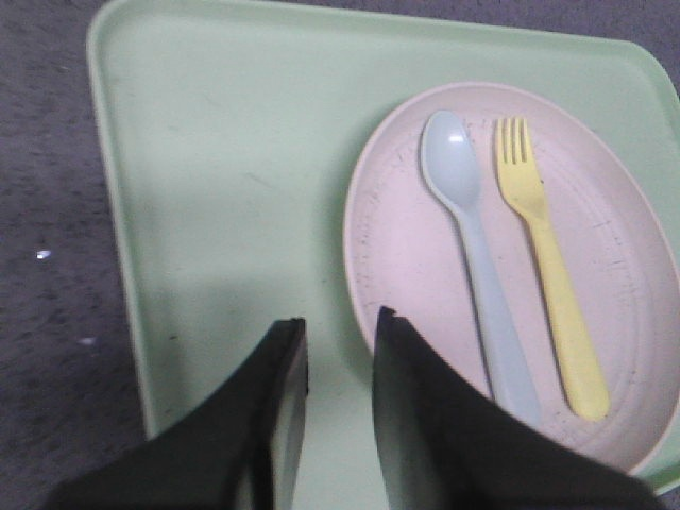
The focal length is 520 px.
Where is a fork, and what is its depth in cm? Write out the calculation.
Location: (584, 385)
Endpoints: (502, 119), (594, 420)
Span in pixels = sqrt((594 - 502)**2 + (420 - 119)**2) = 315 px
Real span ~ 16.3 cm
Distance from the camera = focal length * real span / span in pixels = 520 * 16.3 / 315 = 26.9 cm
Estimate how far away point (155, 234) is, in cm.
21.1
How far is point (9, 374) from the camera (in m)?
0.179
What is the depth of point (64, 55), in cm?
22.1
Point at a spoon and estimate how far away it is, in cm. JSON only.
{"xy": [452, 174], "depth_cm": 26.9}
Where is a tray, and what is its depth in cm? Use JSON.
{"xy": [239, 108], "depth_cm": 24.5}
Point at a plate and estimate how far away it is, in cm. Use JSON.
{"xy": [405, 265], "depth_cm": 24.9}
